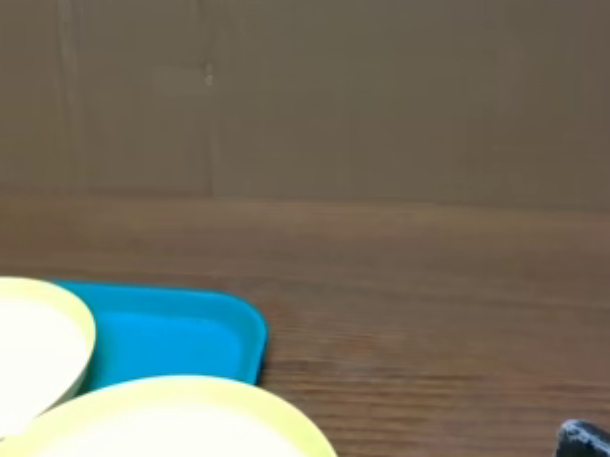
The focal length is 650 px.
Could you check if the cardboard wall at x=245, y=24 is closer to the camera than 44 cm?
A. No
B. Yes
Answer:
A.
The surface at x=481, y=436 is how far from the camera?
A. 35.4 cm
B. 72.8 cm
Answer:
A.
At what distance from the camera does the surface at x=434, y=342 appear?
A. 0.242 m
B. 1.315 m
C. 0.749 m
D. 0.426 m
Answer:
D.
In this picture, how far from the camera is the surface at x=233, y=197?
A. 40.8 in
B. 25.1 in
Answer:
B.
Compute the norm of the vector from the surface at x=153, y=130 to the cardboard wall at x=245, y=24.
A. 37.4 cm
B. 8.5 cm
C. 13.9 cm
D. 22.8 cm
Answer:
C.
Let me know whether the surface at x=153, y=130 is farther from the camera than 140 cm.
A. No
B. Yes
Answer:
A.
